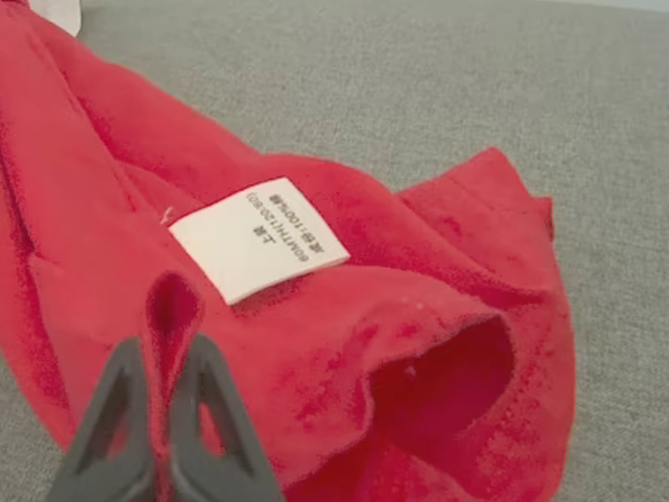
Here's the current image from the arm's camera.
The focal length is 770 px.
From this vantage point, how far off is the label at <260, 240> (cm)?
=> Looks like 16.5 centimeters.
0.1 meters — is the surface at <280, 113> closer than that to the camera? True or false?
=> false
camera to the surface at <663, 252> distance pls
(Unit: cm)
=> Roughly 24.1 centimeters from the viewpoint.
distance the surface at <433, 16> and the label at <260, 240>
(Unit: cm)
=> ~25.9 centimeters
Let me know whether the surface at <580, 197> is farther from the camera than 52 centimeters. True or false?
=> false
